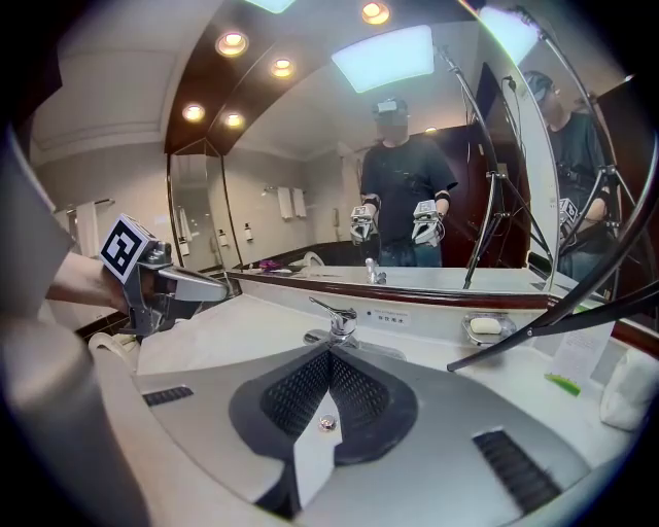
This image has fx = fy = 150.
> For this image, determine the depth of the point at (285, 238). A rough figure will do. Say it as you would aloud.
One hundred seventy-six centimetres.
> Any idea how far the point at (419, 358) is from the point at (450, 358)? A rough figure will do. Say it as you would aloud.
Seven centimetres.
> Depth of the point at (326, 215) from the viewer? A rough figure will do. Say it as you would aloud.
One hundred ninety-six centimetres.
